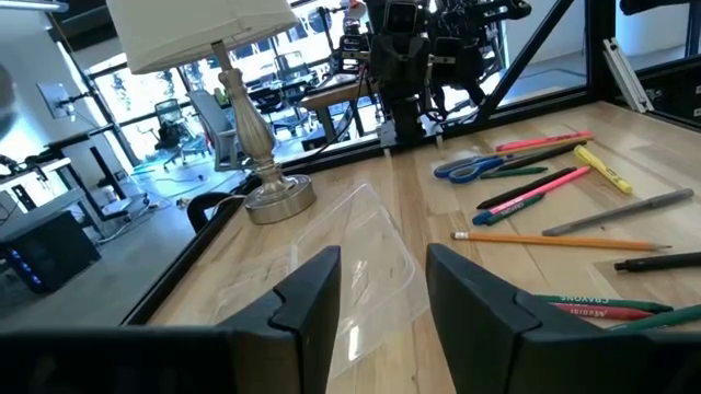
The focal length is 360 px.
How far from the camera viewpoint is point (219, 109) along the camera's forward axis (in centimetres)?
353.6

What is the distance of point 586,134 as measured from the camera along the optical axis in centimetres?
53.5

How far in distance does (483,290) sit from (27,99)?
16.187 ft

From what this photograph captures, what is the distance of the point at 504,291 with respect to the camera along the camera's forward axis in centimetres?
7.3

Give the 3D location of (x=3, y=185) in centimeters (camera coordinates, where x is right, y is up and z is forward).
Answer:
(-310.1, 13.4, 312.0)

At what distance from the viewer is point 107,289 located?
104.03 inches

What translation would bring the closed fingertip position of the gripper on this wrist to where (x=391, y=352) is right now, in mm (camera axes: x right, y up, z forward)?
(21, -106, 180)

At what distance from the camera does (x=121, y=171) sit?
405.2 cm

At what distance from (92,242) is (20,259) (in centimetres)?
78.5

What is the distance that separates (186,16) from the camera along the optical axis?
16.98 inches

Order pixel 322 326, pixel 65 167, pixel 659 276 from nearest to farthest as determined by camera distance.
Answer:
pixel 322 326
pixel 659 276
pixel 65 167

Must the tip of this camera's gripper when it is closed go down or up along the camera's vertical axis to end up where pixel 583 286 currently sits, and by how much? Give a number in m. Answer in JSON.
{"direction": "down", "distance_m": 0.053}

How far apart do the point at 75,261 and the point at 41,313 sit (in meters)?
0.608

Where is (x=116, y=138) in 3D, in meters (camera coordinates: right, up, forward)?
(-2.705, 0.712, 4.022)

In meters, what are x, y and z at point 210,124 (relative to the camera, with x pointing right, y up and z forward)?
(-1.357, 0.730, 3.374)

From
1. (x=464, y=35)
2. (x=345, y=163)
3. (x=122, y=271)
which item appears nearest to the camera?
(x=464, y=35)

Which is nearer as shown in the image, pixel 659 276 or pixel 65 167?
pixel 659 276

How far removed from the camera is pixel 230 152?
11.354ft

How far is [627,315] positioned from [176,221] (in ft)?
12.615

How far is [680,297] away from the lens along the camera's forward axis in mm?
259

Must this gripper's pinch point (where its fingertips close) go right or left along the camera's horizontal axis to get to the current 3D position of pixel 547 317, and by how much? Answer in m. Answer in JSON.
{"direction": "right", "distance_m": 0.024}

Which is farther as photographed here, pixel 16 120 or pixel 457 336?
pixel 16 120

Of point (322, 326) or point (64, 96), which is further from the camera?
point (64, 96)

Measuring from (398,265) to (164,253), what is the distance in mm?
3040

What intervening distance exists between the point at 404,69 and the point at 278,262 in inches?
12.83

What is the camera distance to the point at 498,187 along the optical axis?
48.2 cm

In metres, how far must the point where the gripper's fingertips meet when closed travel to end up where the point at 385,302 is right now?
0.249
